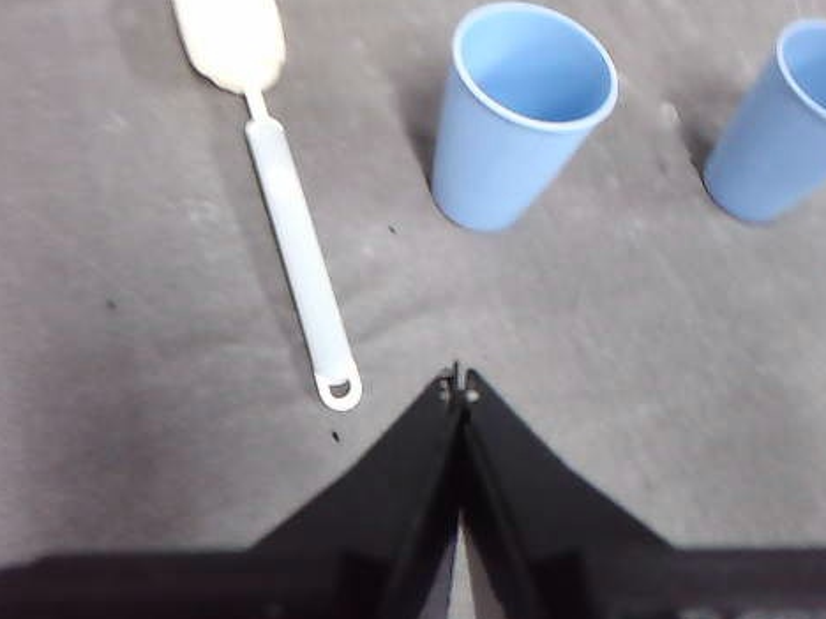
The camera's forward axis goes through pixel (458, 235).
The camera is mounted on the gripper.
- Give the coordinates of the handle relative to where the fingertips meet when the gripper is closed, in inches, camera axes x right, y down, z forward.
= (-2.3, 1.3, 9.8)
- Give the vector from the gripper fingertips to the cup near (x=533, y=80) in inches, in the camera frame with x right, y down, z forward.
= (1.6, -4.4, 12.1)
